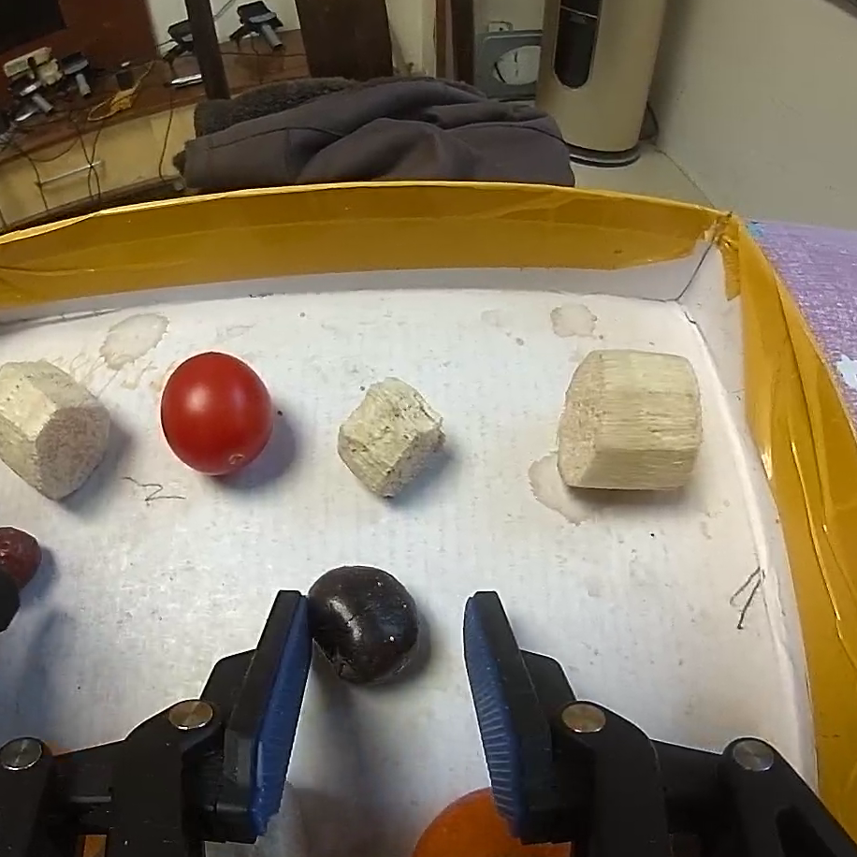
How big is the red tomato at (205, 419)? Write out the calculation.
True span: about 2.8 cm
Endpoints: (169, 445), (260, 380)
Apparent span = sqrt((260 - 169)^2 + (445 - 380)^2) = 112 px
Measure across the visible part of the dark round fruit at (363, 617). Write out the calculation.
True span: about 2.5 cm
Endpoints: (363, 566), (363, 683)
Apparent span = 683 - 566 = 117 px
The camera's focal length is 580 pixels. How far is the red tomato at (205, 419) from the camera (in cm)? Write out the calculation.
Depth = focal length * true span / apparent span = 580 * 2.8 / 112 = 14.5 cm
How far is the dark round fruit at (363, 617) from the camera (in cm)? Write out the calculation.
Depth = focal length * true span / apparent span = 580 * 2.5 / 117 = 12.4 cm
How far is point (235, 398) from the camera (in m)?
0.136
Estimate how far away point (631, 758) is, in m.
0.066
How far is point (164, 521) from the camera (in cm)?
14.7
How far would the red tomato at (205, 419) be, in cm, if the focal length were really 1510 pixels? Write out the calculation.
Depth = focal length * true span / apparent span = 1510 * 2.8 / 112 = 37.8 cm
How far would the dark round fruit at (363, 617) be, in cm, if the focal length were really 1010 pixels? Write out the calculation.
Depth = focal length * true span / apparent span = 1010 * 2.5 / 117 = 21.6 cm
